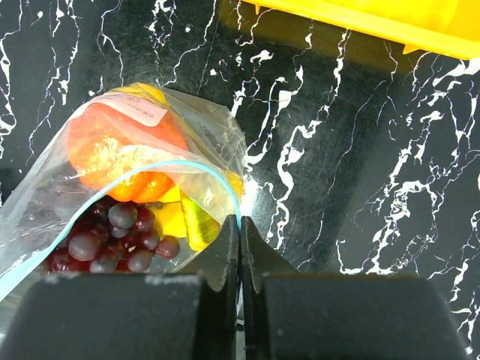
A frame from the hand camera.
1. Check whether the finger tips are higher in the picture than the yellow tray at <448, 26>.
no
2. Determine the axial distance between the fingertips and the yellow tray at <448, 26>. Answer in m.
0.213 m
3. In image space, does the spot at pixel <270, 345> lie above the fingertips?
no
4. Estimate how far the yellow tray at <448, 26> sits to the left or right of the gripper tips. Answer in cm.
20.0 cm to the right
